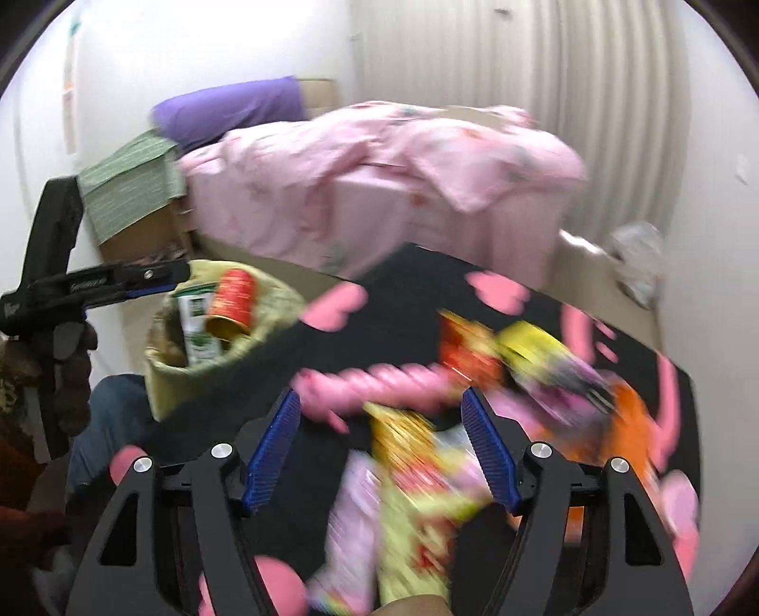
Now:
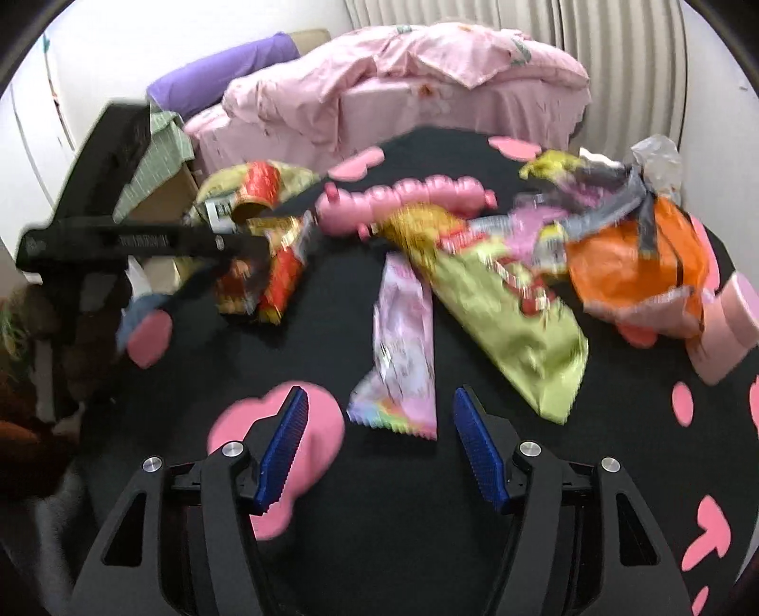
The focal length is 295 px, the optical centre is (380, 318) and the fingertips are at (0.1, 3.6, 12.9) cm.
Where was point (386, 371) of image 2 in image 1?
[338, 579]
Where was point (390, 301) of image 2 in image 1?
[345, 515]
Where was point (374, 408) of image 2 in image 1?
[327, 601]
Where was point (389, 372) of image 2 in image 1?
[339, 580]
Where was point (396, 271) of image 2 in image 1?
[357, 482]
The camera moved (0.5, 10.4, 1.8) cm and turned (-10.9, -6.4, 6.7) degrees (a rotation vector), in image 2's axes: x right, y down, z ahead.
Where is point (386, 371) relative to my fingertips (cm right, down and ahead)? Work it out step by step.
In image 1: (338, 579)
Lens distortion: too large to triangulate
Depth by eye ≈ 12.8 cm
Right of the camera = (x − centre x) × depth ÷ focal length = (386 − 380) × 12.8 ÷ 295 = 0.3 cm
Down from the camera = (y − centre y) × depth ÷ focal length = (371 − 318) × 12.8 ÷ 295 = 2.3 cm
Offset = (right, down, depth) − fingertips = (0.3, 2.3, 12.8) − (0.1, 3.6, 12.9) = (0.2, -1.3, -0.1) cm
If I closed now, would that point be between the fingertips? maybe
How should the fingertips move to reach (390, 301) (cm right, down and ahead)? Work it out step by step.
In image 1: (345, 515)
Lens distortion: too large to triangulate
Depth by eye ≈ 15.9 cm
Right of the camera = (x − centre x) × depth ÷ focal length = (390 − 380) × 15.9 ÷ 295 = 0.5 cm
Down from the camera = (y − centre y) × depth ÷ focal length = (301 − 318) × 15.9 ÷ 295 = -0.9 cm
Offset = (right, down, depth) − fingertips = (0.5, -0.9, 15.9) − (0.1, 3.6, 12.9) = (0.4, -4.5, 3.0) cm
If I closed now, would that point be between the fingertips? no
